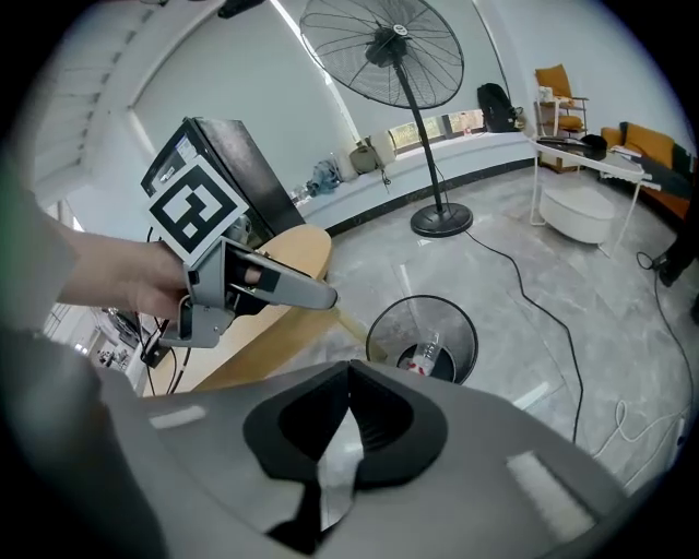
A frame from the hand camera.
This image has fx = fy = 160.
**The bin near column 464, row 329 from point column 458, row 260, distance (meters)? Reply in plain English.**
A straight line from the bin near column 464, row 329 to point column 458, row 260 would be 0.548m long.

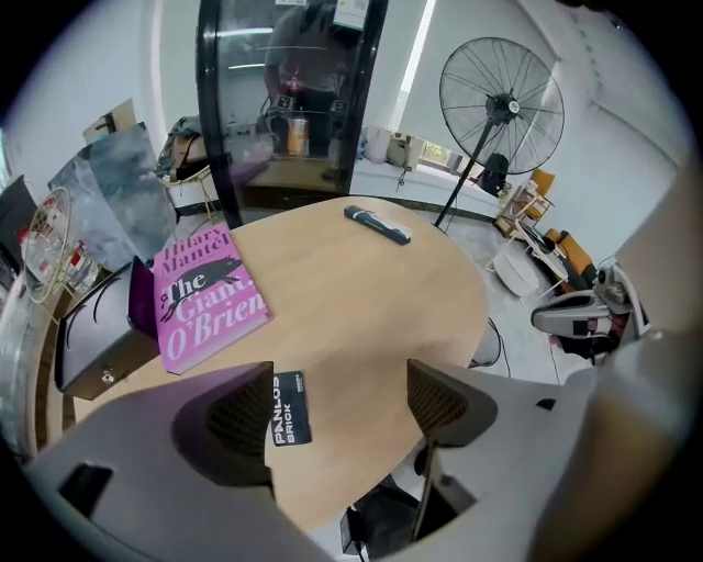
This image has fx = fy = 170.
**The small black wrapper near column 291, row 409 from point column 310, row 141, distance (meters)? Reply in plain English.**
A straight line from the small black wrapper near column 291, row 409 to point column 310, row 141 would be 0.557m long.

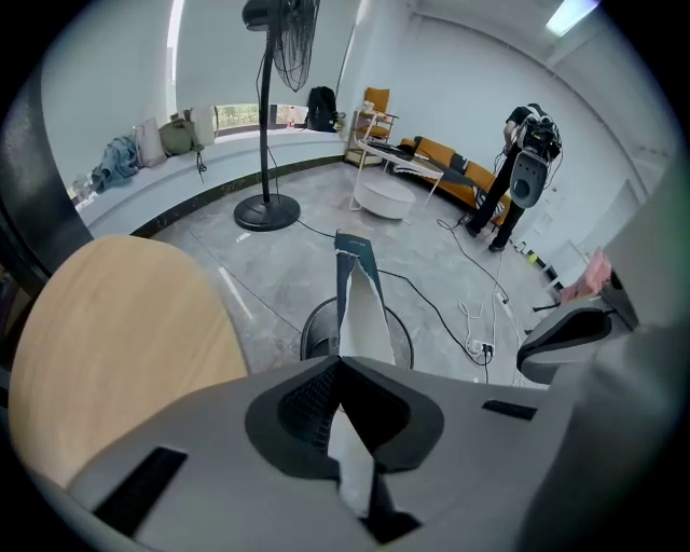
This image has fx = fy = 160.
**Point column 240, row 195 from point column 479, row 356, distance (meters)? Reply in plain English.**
A straight line from point column 240, row 195 to point column 479, row 356 would be 1.783m long.

